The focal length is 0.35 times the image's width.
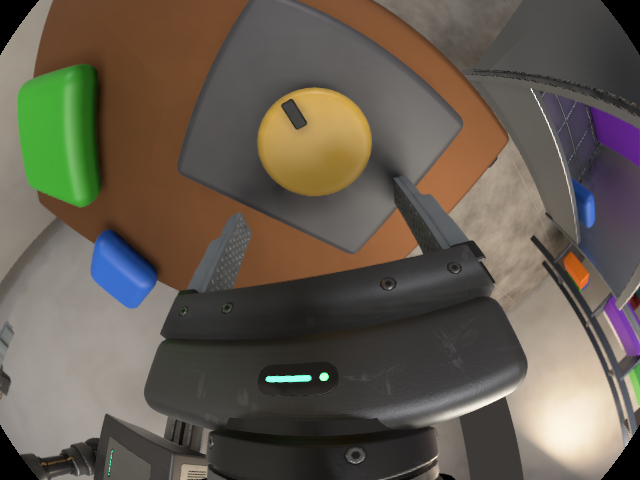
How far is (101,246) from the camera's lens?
0.184 meters

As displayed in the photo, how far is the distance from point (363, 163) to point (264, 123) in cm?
5.1

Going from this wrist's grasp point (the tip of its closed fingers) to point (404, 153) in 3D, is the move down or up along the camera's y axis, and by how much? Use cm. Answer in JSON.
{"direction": "up", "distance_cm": 3.2}

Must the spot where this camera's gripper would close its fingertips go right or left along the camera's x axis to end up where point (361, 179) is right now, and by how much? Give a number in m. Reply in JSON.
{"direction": "right", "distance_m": 0.029}

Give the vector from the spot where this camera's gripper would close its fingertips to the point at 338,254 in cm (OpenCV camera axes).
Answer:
(2.2, 3.9, 9.2)

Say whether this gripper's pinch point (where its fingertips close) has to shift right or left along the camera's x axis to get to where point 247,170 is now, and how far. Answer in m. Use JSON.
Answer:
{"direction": "left", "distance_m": 0.045}

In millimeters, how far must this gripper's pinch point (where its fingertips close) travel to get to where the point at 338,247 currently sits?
41

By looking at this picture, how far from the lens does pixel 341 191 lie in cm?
14.5

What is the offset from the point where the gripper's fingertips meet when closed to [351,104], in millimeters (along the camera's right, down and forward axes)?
(16, -37, -65)

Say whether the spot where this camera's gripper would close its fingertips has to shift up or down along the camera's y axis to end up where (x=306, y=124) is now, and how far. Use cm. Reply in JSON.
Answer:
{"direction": "up", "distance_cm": 2.8}

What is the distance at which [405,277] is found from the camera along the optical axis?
0.194 feet

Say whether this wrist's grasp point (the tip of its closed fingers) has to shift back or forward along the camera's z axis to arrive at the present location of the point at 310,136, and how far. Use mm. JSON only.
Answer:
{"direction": "back", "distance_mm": 56}

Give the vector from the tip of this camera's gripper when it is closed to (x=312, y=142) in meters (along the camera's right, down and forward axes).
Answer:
(-0.002, -0.022, -0.055)

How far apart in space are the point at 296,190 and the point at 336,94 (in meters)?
0.052

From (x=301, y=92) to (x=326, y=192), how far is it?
52mm

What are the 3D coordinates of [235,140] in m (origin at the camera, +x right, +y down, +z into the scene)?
(-0.052, -0.061, 0.121)

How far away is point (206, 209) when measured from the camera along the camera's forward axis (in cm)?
20.5

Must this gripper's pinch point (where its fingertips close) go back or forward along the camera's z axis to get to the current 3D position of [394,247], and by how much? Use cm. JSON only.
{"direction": "forward", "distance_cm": 8.8}

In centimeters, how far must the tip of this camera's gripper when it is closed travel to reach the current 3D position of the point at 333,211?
1.2

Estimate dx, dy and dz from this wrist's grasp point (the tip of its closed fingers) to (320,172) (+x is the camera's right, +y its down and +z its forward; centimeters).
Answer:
(0.2, -1.0, -4.5)
